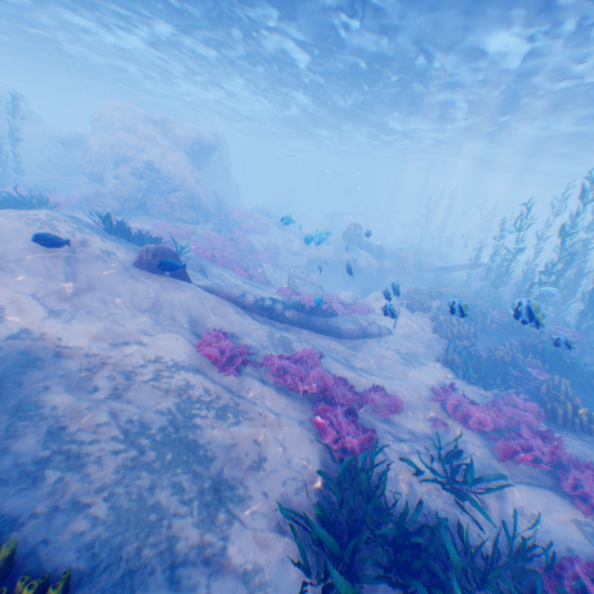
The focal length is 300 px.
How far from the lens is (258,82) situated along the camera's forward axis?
23.7 meters

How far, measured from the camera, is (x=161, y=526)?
14.4 feet

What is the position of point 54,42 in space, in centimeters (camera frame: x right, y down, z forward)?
(-1904, -1998, 2330)

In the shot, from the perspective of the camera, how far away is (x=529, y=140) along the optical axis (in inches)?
1011

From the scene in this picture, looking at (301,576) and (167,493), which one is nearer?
(301,576)

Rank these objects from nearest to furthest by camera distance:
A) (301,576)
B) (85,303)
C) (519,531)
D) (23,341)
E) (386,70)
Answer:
(301,576) < (519,531) < (23,341) < (85,303) < (386,70)

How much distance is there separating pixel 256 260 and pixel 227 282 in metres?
8.84

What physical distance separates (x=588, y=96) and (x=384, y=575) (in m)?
24.0

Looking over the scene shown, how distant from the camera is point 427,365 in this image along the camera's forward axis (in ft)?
37.3

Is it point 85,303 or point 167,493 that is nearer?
point 167,493

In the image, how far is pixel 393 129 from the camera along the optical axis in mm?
30328

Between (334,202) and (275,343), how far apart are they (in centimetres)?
6022

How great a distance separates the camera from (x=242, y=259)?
1831 centimetres

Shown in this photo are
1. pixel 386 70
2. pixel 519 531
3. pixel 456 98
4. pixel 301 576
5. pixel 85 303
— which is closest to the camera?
pixel 301 576

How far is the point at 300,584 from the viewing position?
4.27 m

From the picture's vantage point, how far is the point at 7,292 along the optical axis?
23.2 ft

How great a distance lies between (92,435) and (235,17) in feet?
62.5

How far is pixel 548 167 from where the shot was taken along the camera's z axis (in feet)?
112

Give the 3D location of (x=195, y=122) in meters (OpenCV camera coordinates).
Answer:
(-16.84, -28.84, 49.22)

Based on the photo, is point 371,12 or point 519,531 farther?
point 371,12

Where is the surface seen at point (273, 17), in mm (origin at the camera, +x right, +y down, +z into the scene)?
(-1132, -13389, 14211)

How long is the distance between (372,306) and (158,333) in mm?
11184

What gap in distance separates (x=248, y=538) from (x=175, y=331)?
4.98 m
